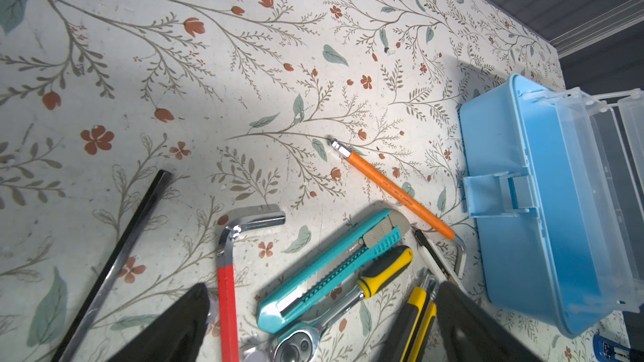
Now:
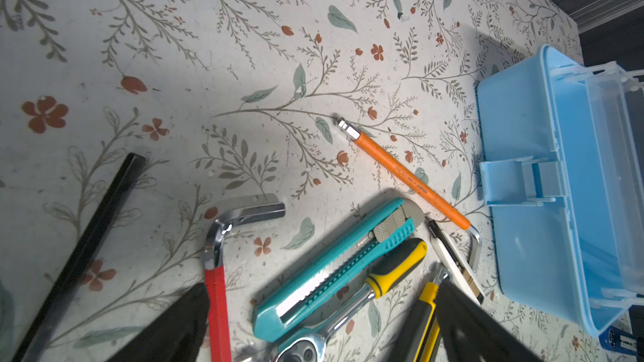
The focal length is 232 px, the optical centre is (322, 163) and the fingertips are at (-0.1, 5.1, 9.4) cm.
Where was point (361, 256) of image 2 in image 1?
[352, 260]
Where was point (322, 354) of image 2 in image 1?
[317, 346]
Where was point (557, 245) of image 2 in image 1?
[533, 253]
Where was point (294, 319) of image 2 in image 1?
[292, 314]
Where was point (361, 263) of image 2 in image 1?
[352, 266]
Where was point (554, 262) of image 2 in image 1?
[531, 268]
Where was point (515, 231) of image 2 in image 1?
[496, 240]
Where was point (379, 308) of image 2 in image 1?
[369, 309]
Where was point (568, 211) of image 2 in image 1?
[540, 221]
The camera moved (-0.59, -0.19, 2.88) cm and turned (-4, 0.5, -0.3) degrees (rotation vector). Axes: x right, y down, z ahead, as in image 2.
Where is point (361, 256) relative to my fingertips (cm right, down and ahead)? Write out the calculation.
Match in image 1: (352, 260)
Lens distortion: small, but non-square pixels can throw off triangulation
Depth ≈ 17.8 cm
Right of the camera ≈ 3.0 cm
Down from the camera ≈ 6.7 cm
Offset = (right, down, depth) - fingertips = (3.0, 6.7, 17.8) - (-0.1, 5.1, 9.4) = (3.1, 1.6, 8.4) cm
Between the fingers? no
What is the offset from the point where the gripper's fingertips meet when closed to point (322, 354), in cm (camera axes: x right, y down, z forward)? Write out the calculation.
Match in image 1: (317, 346)
Lens distortion: small
Corrected for the turn = (317, 346) rotated by (4, -0.5, 0.3) degrees = (314, 321)
Parallax in y = 321 - 354 = -33 px
Pixels from centre = 321 - 163 = 158 px
Depth = (focal length · move down - pixels from centre · move ahead) / parallax = (232 · (-0.19) - 158 · 2.88) / (-33) = (-44.08 - 455.04) / (-33) = -499.12 / (-33) = 15.1 cm
Right of the camera ≈ 0.0 cm
Down from the camera ≈ 11.7 cm
Offset = (right, down, depth) - fingertips = (0.0, 11.7, 15.1) - (-0.1, 5.1, 9.4) = (0.1, 6.6, 5.7) cm
Between the fingers? no
